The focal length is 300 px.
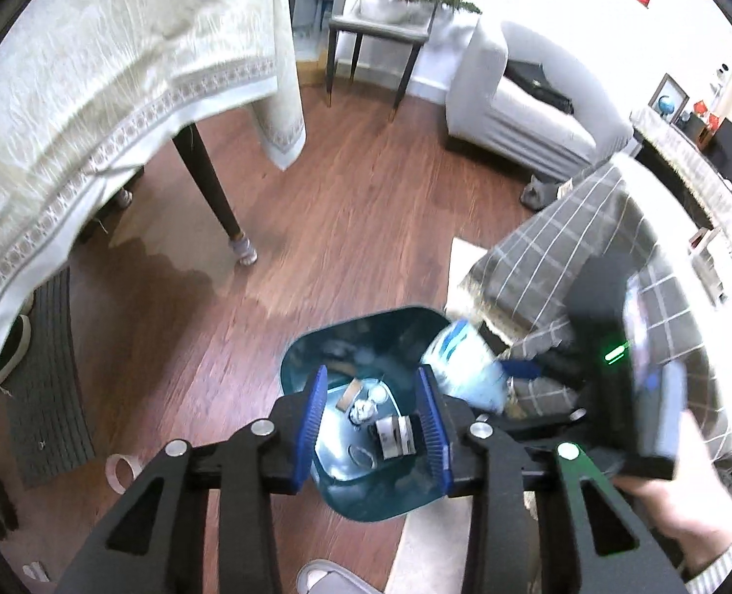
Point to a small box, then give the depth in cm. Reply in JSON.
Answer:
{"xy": [394, 431], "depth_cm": 51.1}

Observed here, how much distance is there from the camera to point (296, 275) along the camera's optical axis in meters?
0.687

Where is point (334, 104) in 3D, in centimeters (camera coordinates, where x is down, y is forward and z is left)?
(-87.3, 116.3, 14.8)

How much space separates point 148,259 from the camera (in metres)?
0.627

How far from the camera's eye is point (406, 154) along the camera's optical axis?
1.029 meters

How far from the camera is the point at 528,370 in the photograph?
0.205m

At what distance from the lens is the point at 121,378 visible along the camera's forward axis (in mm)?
477

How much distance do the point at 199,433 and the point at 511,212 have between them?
114.4cm

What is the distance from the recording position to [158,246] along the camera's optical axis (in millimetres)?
653

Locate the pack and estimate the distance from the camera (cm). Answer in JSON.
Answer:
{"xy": [465, 363], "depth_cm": 20.7}

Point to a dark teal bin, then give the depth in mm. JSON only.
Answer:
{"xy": [301, 358], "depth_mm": 349}

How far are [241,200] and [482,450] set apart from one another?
865mm

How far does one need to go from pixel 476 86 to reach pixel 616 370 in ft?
3.538

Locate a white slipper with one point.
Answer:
(325,582)

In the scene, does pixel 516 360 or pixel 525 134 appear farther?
pixel 525 134

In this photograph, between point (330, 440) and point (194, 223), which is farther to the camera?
point (194, 223)

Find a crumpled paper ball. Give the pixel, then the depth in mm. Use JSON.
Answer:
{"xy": [362, 408], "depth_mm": 549}

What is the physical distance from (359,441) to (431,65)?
5.583 ft

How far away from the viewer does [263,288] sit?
0.655 metres

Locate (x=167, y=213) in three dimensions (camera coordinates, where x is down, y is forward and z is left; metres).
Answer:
(-0.240, 0.709, 0.575)

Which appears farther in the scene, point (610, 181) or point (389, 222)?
point (389, 222)

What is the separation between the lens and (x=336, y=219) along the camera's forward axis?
0.797m
